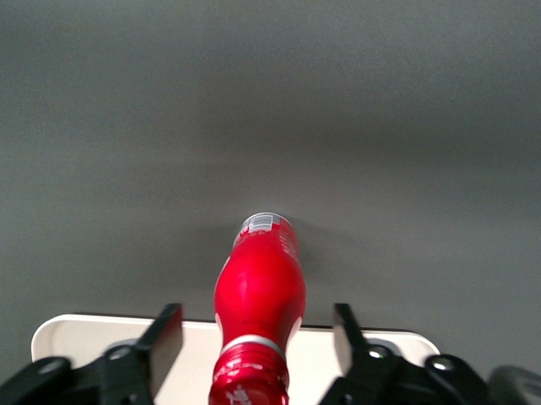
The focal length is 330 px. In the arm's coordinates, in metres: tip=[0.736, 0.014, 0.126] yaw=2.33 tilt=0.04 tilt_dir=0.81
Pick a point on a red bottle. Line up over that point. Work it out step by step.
Red bottle: pixel (259, 294)
Going straight down, the gripper lands at: (254, 314)
Offset right in the picture ≈ 0.004 m
Offset up in the picture ≈ 0.014 m
Picture right, in the arm's axes = (cos(yaw), sin(yaw)) = (cos(2.33), sin(2.33)) = (-0.688, 0.725)
Picture up, in the arm's axes = (-sin(yaw), cos(yaw)) = (-0.725, -0.688)
Move = offset right * picture right + offset up * picture up = 0.004 * (-0.688, 0.725) + 0.014 * (-0.725, -0.688) = (-0.013, -0.007) m
New position = tip + move = (0.736, 0.014) + (-0.013, -0.007) = (0.723, 0.007) m
Length of the move = sqrt((-0.013)^2 + (-0.007)^2) = 0.015 m
Lined up before moving (within 0.02 m)? 0.015 < 0.02, so yes
